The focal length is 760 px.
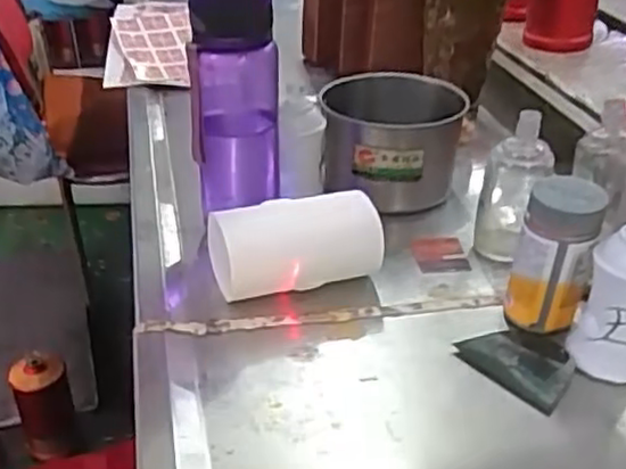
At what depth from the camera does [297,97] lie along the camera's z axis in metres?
0.701

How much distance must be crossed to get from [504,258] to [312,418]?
0.264 meters

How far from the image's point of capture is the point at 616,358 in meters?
0.534

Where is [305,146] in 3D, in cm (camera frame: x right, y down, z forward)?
(-0.8, -7.8, 71.0)

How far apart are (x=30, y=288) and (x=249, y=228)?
119.5cm

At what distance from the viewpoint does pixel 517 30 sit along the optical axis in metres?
1.146

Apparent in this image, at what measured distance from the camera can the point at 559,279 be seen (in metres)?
0.557

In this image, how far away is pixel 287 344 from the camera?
1.897ft

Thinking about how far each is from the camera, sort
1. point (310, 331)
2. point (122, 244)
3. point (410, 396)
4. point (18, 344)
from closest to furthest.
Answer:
point (410, 396) < point (310, 331) < point (18, 344) < point (122, 244)

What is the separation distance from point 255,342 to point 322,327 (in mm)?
54

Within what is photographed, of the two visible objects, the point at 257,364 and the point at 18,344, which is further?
the point at 18,344

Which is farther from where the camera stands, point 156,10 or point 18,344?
point 18,344

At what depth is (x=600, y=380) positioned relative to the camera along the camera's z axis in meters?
0.542

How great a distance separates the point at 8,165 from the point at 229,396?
1012 millimetres

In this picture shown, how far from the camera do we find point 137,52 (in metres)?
1.108

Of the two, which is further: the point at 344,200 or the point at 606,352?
the point at 344,200

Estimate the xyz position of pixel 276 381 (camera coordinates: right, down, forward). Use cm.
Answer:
(-2.7, 10.5, 53.4)

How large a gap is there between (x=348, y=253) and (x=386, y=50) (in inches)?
20.20

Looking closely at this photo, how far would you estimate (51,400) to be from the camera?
3.831 ft

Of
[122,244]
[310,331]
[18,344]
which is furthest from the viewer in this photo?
[122,244]

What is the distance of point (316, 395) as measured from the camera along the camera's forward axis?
0.518 m

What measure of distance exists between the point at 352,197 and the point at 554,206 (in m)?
0.167

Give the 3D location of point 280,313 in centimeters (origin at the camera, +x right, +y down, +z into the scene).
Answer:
(-2.6, 6.3, 60.2)
